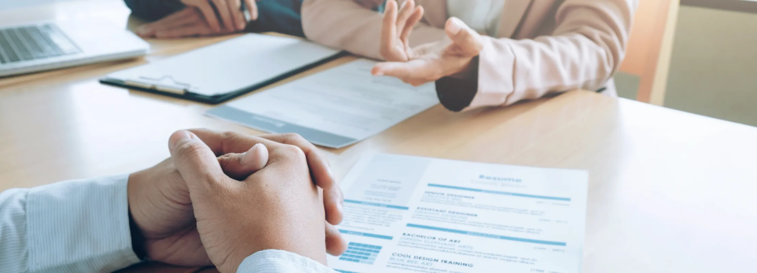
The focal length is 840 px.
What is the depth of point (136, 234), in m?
0.87
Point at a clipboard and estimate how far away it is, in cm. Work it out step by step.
Position in the image: (225, 67)
Endpoints: (100, 81), (341, 52)
Apparent span = sqrt((341 - 100)**2 + (81 - 52)**2) = 243 px
Actual span ~ 38.4 cm
Distance = focal length * actual span / apparent span = 840 * 38.4 / 243 = 132.7 cm
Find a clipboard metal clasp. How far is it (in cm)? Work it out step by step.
Position in the image: (161, 84)
Endpoints: (126, 80), (190, 87)
Apparent span = sqrt((190 - 126)**2 + (87 - 80)**2) = 64 px
Actual span ~ 9.6 cm
Distance = focal length * actual span / apparent span = 840 * 9.6 / 64 = 126.0 cm
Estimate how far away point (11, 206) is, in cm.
87.4
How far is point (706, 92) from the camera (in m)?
1.75
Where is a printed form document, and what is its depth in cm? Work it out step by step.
Position in the image: (331, 104)
Endpoints: (208, 114), (435, 96)
Apparent span = sqrt((435 - 208)**2 + (114 - 96)**2) = 228 px
Actual span ~ 31.7 cm
Distance = focal length * actual span / apparent span = 840 * 31.7 / 228 = 116.8 cm
